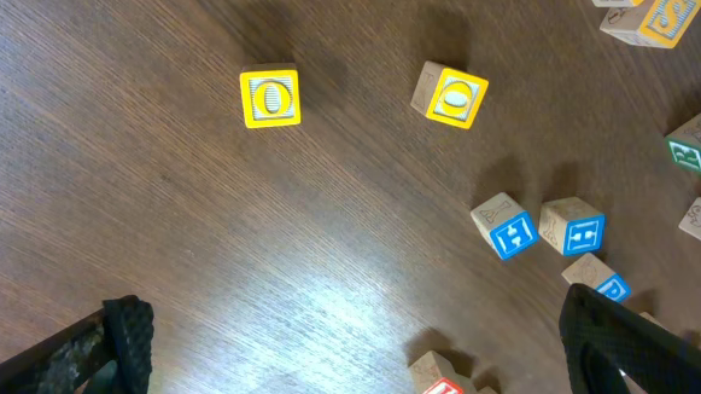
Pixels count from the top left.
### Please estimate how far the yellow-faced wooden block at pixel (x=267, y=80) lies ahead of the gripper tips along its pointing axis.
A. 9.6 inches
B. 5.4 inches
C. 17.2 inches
B. 5.4 inches

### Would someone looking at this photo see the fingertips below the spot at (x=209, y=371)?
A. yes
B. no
B. no

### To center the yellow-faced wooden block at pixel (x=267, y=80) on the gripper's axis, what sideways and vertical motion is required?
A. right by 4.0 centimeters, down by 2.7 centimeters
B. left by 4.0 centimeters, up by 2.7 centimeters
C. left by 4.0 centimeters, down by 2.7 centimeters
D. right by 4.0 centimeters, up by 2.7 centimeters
B. left by 4.0 centimeters, up by 2.7 centimeters

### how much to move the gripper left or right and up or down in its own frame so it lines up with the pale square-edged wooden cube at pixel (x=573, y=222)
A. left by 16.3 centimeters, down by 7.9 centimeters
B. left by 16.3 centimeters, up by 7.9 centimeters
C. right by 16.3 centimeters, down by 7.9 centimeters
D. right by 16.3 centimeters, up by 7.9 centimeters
C. right by 16.3 centimeters, down by 7.9 centimeters

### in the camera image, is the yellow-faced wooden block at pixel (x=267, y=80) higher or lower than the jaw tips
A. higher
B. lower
A. higher

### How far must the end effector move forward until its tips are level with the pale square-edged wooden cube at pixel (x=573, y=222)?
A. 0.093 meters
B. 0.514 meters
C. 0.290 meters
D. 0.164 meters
D. 0.164 meters

